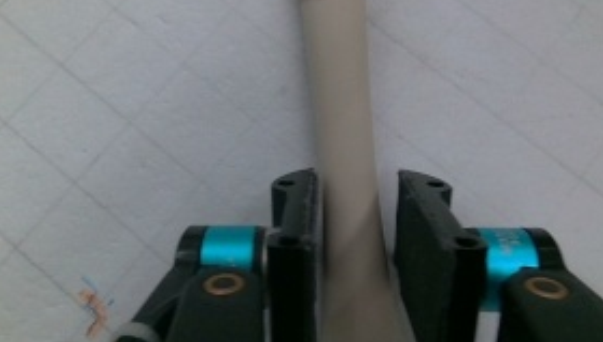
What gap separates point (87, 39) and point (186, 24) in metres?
0.03

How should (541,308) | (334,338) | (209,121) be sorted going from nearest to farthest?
(541,308) < (334,338) < (209,121)

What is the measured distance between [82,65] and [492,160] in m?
0.10

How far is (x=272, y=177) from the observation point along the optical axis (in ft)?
0.36

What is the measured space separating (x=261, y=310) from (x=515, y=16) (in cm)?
10.4

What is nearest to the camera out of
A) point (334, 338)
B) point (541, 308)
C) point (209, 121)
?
point (541, 308)

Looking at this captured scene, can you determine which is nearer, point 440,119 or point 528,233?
point 528,233

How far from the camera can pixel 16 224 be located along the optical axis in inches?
4.27

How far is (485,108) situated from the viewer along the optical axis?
115 millimetres

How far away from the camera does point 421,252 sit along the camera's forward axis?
79 mm

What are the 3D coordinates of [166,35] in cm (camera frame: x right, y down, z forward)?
(-3.4, -3.4, 11.9)

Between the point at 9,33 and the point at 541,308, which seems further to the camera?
the point at 9,33

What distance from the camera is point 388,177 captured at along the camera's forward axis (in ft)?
0.35

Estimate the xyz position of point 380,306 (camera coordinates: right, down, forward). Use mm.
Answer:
(16, 27, 92)

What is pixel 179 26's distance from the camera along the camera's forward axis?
0.393ft

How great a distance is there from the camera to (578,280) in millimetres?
67

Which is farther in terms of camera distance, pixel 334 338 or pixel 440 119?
pixel 440 119

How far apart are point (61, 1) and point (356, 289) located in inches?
4.06

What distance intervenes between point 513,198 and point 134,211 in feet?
0.29

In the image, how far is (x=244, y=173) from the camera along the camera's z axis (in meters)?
0.11

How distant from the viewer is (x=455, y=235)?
0.07 meters

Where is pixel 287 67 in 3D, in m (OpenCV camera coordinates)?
(-0.003, -0.026, 0.117)
